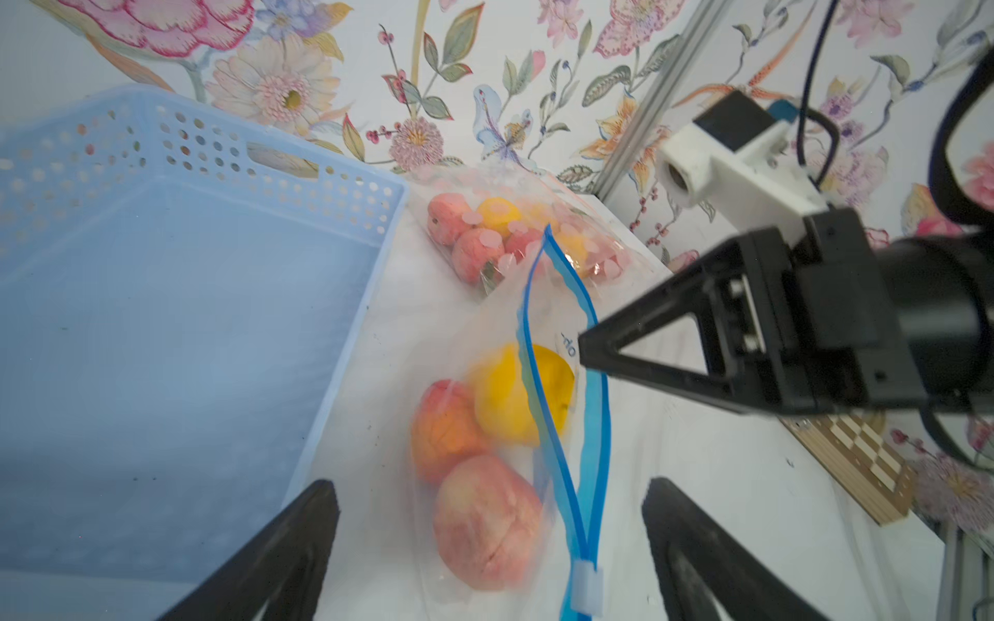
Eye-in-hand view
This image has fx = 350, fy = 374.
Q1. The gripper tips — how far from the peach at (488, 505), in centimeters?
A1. approximately 10.1 centimeters

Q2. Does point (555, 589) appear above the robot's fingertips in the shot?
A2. no

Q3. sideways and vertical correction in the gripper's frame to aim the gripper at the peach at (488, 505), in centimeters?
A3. left 0.2 centimeters, down 8.4 centimeters

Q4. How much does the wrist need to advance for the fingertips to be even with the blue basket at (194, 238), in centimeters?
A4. approximately 24.9 centimeters

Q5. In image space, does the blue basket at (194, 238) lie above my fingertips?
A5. yes

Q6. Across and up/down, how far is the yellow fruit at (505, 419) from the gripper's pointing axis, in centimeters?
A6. right 0.8 centimeters, down 6.6 centimeters

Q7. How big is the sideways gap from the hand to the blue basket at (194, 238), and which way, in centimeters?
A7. left 27.5 centimeters

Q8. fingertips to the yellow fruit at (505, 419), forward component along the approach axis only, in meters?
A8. approximately 0.096 meters

